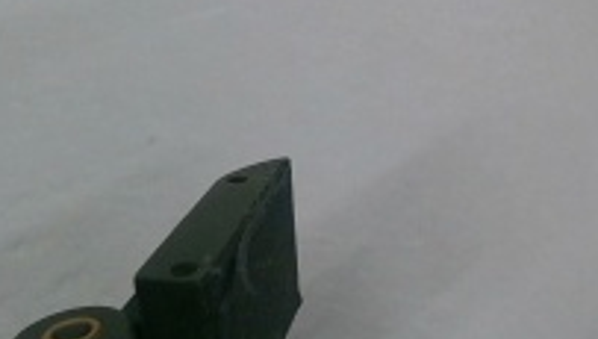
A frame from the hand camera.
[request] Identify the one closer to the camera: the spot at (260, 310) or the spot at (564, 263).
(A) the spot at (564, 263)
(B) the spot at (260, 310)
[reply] B
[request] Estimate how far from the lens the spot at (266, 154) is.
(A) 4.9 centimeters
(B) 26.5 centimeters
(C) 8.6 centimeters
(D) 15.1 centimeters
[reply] D
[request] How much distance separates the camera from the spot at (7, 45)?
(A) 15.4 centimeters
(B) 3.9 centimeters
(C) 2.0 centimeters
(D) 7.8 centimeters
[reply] A
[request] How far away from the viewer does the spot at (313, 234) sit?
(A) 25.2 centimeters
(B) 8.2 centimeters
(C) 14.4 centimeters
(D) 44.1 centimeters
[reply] C
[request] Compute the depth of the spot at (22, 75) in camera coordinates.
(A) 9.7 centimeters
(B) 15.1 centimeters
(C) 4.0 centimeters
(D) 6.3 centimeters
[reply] B
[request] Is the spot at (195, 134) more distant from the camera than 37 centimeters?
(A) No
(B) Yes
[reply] A
